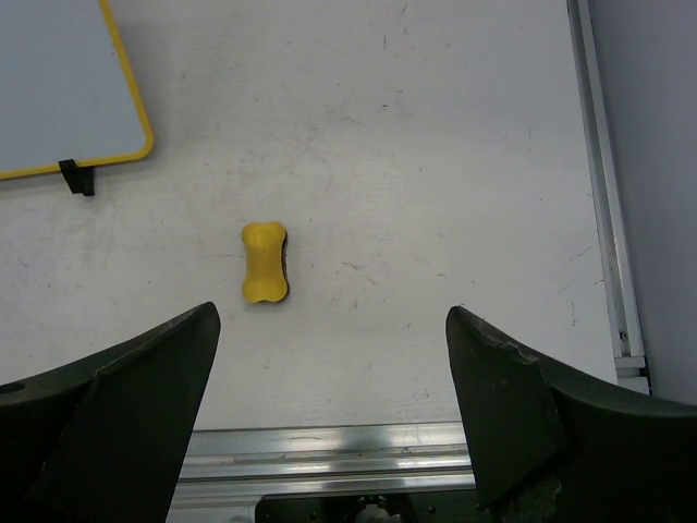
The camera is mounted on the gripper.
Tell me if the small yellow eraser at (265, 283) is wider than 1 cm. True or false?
True
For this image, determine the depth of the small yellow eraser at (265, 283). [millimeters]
Estimated at 377 mm.
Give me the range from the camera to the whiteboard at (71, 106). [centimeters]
36.0 cm from the camera.
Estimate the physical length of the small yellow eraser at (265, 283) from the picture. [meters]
around 0.069 m
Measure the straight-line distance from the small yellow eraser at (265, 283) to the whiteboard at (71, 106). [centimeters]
My estimate is 22.4 cm.
